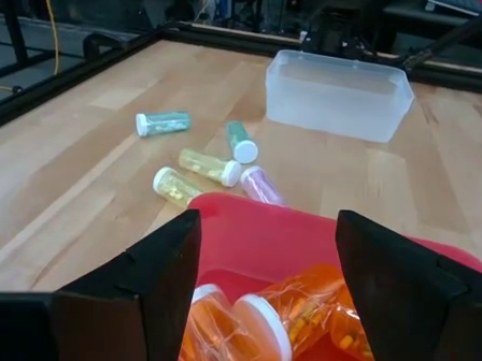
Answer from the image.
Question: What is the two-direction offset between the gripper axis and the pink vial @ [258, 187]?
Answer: Right by 1.0 cm, down by 7.0 cm.

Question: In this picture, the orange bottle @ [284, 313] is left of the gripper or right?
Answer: Right.

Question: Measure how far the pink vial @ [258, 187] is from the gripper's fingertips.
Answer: About 21.6 cm.

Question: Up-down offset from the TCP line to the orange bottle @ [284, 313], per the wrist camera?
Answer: Down by 8.5 cm.

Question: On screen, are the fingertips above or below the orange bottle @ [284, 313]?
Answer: Above.

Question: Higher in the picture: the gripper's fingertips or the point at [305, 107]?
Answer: The point at [305, 107].

